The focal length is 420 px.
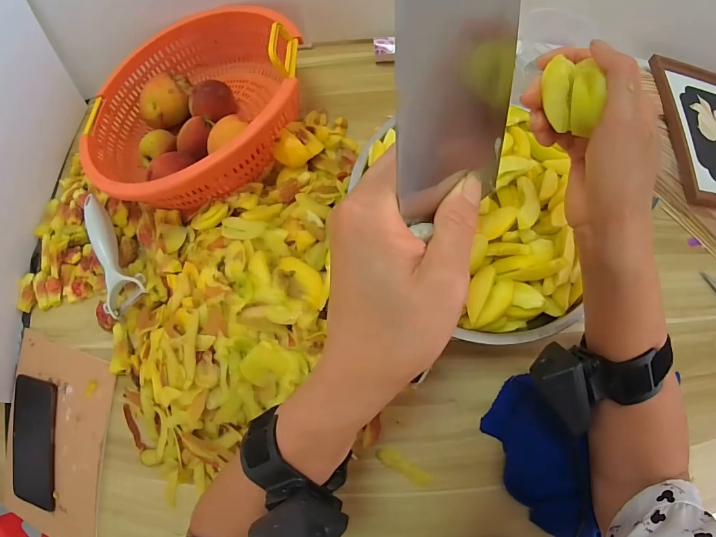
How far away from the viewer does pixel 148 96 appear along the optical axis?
435 mm

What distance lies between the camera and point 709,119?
1.299ft

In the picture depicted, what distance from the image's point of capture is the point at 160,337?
0.363 m

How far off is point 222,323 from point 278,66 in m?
0.238

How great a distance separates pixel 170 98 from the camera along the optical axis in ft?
1.438

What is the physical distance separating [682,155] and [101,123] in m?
0.719

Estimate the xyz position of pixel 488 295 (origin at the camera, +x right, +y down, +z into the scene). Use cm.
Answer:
(10.2, 2.1, 31.5)

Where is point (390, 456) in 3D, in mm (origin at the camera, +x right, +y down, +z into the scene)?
(28, 168, 347)

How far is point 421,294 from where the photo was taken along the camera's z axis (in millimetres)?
176

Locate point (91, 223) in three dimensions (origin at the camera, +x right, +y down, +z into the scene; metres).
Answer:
(-0.300, -0.055, 0.398)

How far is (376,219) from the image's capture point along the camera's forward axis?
17.3cm

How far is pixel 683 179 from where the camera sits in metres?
0.393

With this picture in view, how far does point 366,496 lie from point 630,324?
0.268 meters

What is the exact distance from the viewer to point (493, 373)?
0.365 meters

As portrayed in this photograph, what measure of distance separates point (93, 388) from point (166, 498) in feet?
0.484

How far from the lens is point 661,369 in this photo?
215 millimetres

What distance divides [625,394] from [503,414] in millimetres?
136
